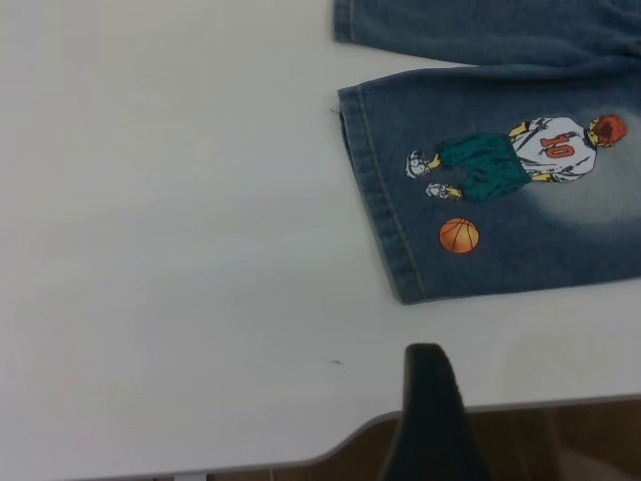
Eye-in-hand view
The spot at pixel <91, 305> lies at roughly 39.7 cm from the camera.
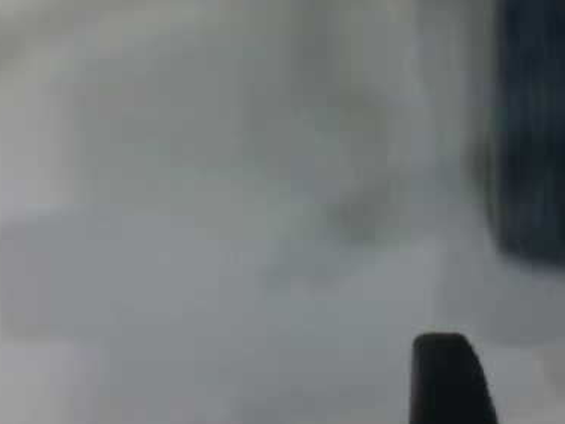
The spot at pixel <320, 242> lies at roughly 18.1 cm from the camera.
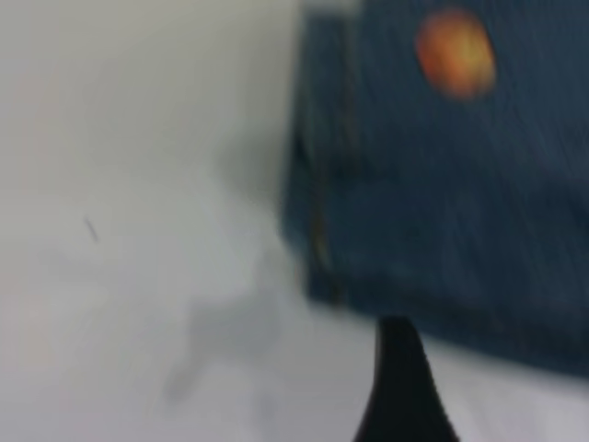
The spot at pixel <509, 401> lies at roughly 21.6 cm from the camera.
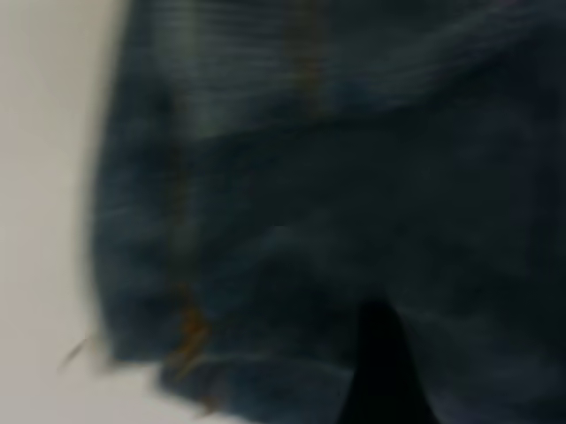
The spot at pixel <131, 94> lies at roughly 14.5 cm from the camera.
